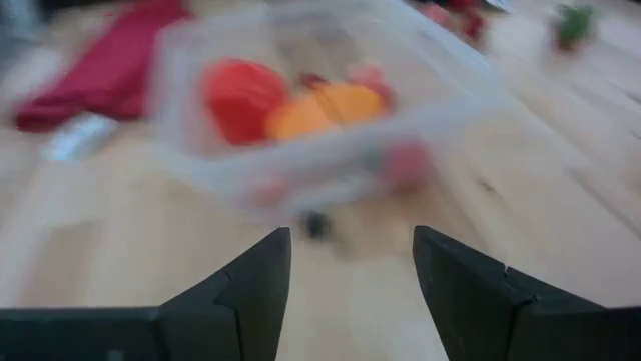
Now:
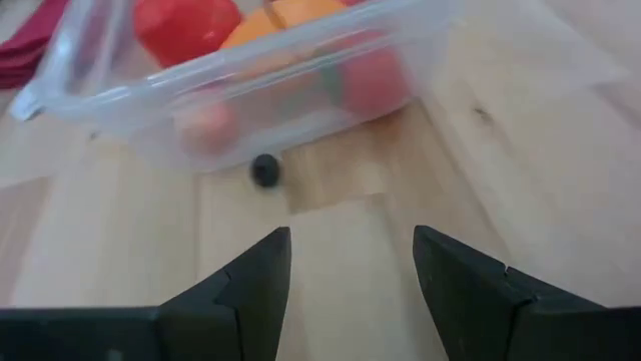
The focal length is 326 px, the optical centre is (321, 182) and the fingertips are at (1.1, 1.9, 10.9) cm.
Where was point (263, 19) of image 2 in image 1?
[315, 106]
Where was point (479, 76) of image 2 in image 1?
[480, 155]
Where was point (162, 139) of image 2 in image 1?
[237, 195]
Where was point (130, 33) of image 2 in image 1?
[196, 101]
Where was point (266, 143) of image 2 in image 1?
[313, 202]
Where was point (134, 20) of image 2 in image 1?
[205, 92]
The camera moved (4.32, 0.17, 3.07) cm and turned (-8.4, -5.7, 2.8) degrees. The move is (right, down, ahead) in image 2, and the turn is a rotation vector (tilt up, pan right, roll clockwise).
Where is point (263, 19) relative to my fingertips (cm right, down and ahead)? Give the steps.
Same point in image 1: (315, 106)
Lens distortion: small
Corrected for the turn = (315, 106) rotated by (8.4, 5.7, -2.8) degrees = (343, 53)
Disparity in x = 343 - 263 = 80 px
Pixels from centre = 343 - 321 = 22 px
Depth = (focal length × move right - pixels from centre × move ahead) / disparity = (326 × 4.32 - 22 × 3.07) / 80 = (1408.32 - 67.54) / 80 = 1340.78 / 80 = 16.8 cm
Right of the camera = (x - centre x) × depth / focal length = (263 - 321) × 16.8 / 326 = -3.0 cm
Down from the camera = (y - centre y) × depth / focal length = (19 - 182) × 16.8 / 326 = -8.4 cm
From the fingertips = (right, down, depth) - fingertips = (-3.0, -8.4, 16.8) - (1.1, 1.9, 10.9) = (-4.1, -10.3, 5.9) cm
If I closed now, would that point be between the fingertips? no
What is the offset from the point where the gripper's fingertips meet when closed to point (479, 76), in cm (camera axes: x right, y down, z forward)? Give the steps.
Same point in image 1: (480, 155)
Lens distortion: small
Corrected for the turn = (480, 155) rotated by (8.4, 5.7, -2.8) degrees = (524, 94)
Disparity in x = 524 - 479 = 45 px
Pixels from centre = 524 - 321 = 203 px
Depth = (focal length × move right - pixels from centre × move ahead) / disparity = (326 × 4.32 - 203 × 3.07) / 45 = (1408.32 - 623.21) / 45 = 785.11 / 45 = 17.4 cm
Right of the camera = (x - centre x) × depth / focal length = (479 - 321) × 17.4 / 326 = 8.4 cm
Down from the camera = (y - centre y) × depth / focal length = (76 - 182) × 17.4 / 326 = -5.7 cm
From the fingertips = (right, down, depth) - fingertips = (8.4, -5.7, 17.4) - (1.1, 1.9, 10.9) = (7.3, -7.6, 6.5) cm
If I closed now, would that point be between the fingertips? no
